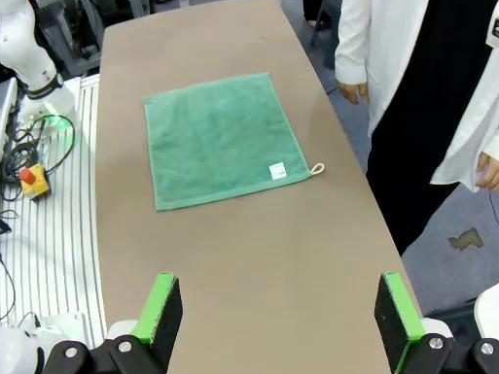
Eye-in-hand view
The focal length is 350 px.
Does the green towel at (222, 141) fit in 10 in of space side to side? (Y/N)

N

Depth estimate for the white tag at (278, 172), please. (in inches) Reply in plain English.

The depth of the white tag at (278, 172) is 30.2 in.

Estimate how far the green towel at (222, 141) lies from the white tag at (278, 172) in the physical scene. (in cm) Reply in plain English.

Going straight from the white tag at (278, 172) to the green towel at (222, 141) covers 15.4 cm.

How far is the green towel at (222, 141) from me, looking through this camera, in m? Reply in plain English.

The distance between the lens and the green towel at (222, 141) is 0.805 m.

